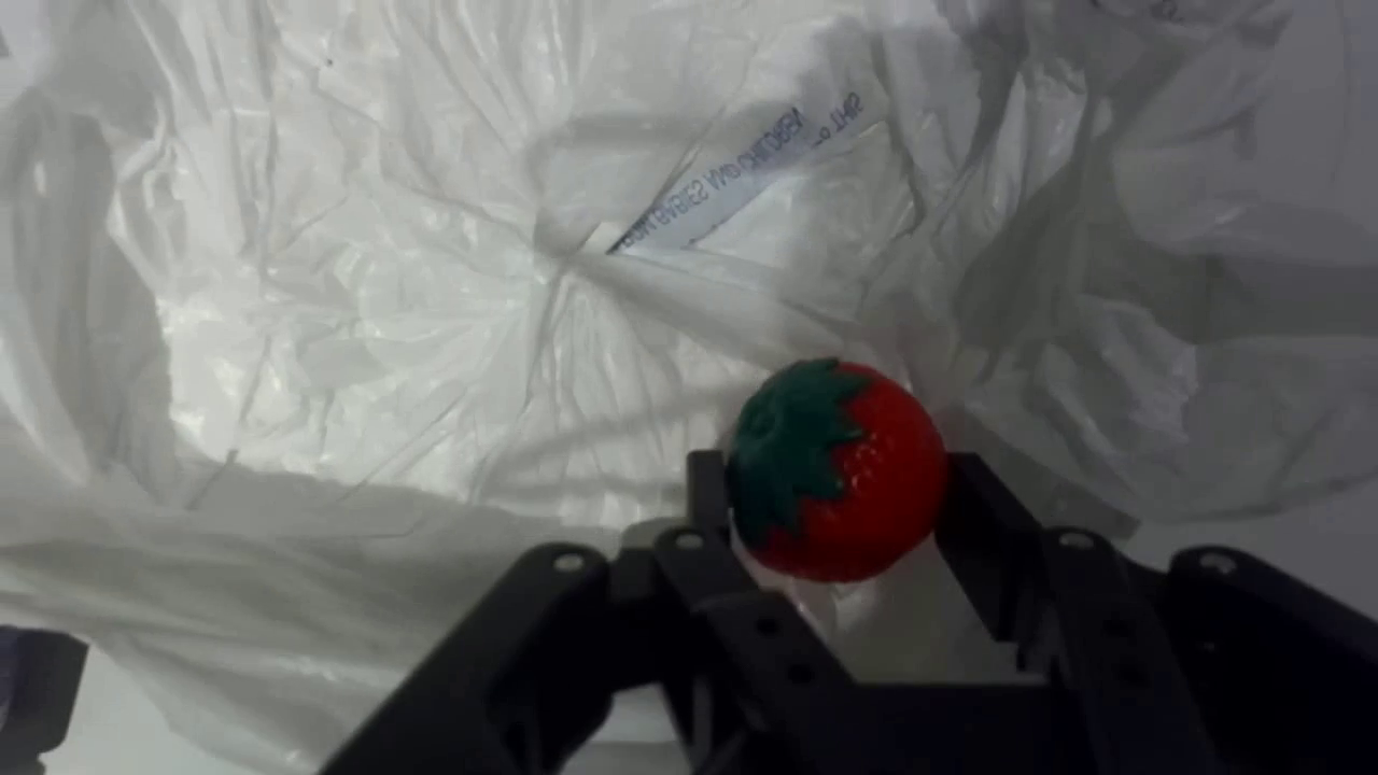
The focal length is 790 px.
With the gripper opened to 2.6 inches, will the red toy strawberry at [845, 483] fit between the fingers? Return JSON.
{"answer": true}
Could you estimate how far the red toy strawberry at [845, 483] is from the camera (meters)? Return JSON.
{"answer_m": 0.147}
